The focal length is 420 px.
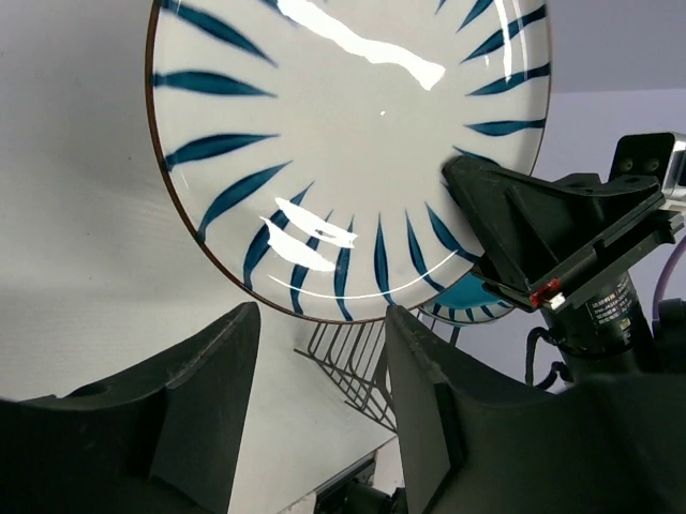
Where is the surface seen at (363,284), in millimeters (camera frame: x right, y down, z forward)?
(12, 10, 208)

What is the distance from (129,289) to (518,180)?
0.778ft

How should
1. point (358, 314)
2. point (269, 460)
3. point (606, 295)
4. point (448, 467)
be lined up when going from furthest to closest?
point (269, 460)
point (606, 295)
point (358, 314)
point (448, 467)

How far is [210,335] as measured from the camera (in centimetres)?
10.7

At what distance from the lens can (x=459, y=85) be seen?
0.652 ft

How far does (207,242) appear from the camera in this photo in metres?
0.158

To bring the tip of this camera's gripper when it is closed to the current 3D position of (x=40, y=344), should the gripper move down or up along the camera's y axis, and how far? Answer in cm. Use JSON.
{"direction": "down", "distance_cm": 2.6}

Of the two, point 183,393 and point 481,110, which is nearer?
point 183,393

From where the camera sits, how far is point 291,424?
460 millimetres

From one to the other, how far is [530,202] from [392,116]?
0.089 m

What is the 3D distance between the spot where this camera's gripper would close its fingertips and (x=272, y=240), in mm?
45

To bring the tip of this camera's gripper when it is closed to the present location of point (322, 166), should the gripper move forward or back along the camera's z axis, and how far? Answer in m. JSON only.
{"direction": "forward", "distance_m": 0.032}

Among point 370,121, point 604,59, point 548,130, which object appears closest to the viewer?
point 370,121

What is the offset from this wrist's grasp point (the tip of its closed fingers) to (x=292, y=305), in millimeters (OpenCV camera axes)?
(-15, 1, 34)

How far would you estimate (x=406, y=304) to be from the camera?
0.725ft

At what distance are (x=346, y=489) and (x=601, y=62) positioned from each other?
82.4 centimetres

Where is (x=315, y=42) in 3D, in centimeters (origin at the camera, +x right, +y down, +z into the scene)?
(-0.9, -8.4, 15.8)

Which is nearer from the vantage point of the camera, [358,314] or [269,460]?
[358,314]

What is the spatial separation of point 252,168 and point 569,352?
0.235 meters

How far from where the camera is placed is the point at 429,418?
7.6cm

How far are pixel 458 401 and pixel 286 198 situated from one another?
0.424 ft

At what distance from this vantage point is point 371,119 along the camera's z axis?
18.5 cm

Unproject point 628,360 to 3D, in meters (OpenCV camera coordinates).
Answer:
(0.176, 0.059, 0.252)

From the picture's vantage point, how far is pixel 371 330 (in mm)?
603

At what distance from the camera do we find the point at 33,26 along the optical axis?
0.198 meters

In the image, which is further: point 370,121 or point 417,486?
point 370,121

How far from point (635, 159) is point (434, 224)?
158mm
